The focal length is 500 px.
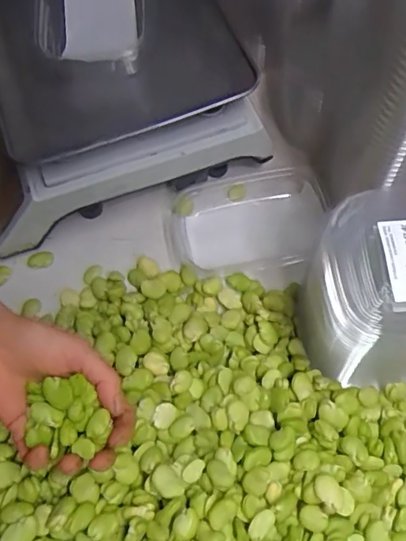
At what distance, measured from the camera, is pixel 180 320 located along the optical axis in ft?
1.618

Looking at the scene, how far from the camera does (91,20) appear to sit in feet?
1.739

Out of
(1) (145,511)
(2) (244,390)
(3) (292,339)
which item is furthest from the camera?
(3) (292,339)

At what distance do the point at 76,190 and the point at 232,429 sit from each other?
0.269 m

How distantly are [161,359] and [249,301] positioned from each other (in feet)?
0.360

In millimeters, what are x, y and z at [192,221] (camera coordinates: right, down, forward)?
(-11, -53, 550)

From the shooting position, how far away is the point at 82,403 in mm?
341

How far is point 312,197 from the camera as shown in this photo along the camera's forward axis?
1.758ft

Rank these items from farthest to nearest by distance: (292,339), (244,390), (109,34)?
(109,34) > (292,339) > (244,390)

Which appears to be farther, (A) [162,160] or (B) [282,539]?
(A) [162,160]

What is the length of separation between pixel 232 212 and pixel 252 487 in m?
0.295

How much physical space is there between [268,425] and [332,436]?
0.179ft

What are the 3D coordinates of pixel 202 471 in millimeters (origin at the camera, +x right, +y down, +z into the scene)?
(0, 163, 393)

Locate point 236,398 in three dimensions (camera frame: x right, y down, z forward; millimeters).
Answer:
(29, 111, 424)

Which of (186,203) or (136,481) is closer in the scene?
(136,481)

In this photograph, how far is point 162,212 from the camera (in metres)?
0.563

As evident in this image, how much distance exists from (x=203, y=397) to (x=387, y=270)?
0.191 meters

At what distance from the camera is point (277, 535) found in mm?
399

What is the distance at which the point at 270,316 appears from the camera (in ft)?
1.552

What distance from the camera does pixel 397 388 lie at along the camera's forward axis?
450 mm

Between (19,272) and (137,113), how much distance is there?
0.210 m

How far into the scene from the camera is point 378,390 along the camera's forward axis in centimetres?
45.7

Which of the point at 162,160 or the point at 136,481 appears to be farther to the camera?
the point at 162,160
